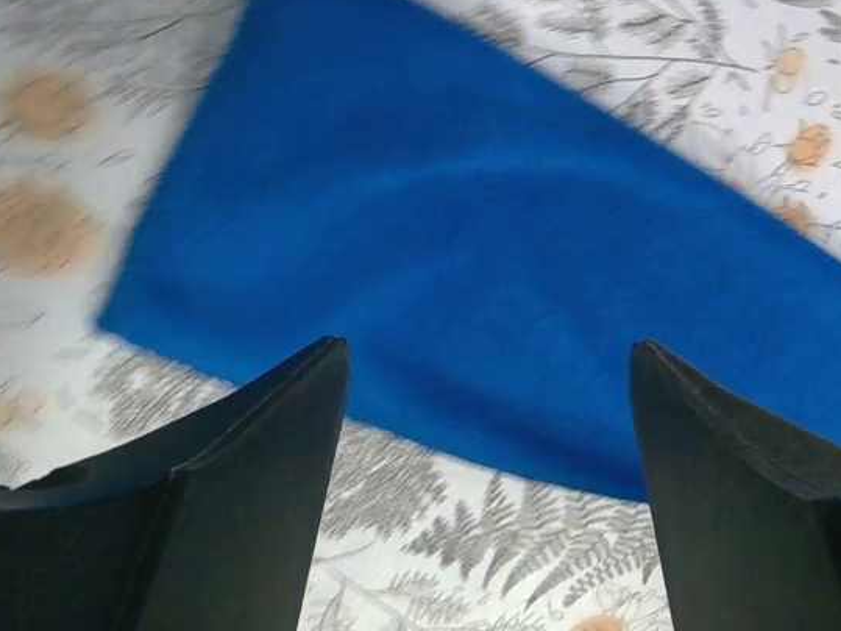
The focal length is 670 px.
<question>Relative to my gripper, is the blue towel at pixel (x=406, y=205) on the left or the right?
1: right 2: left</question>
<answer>2</answer>
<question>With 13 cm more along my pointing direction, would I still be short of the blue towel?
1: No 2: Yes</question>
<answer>1</answer>
